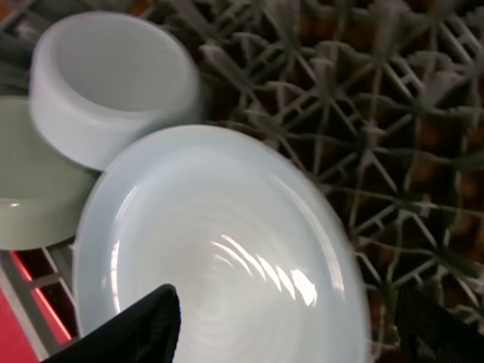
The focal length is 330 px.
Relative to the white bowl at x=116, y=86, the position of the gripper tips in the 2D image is lower.
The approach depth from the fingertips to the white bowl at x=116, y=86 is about 0.145 m.
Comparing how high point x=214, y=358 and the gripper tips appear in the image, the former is lower.
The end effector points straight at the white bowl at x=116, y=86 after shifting 0.112 m to the left and 0.039 m up.
